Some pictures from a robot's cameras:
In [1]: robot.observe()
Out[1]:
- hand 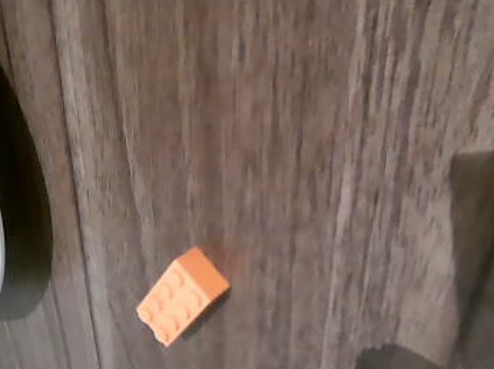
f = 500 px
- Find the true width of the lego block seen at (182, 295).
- 18 millimeters
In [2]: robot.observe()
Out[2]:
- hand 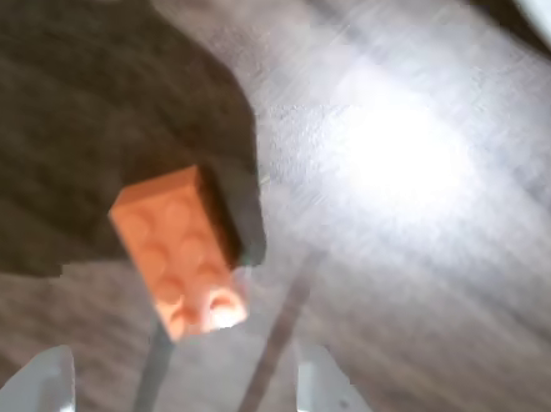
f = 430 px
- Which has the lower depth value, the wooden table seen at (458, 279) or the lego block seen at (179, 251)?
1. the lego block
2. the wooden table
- 1. the lego block
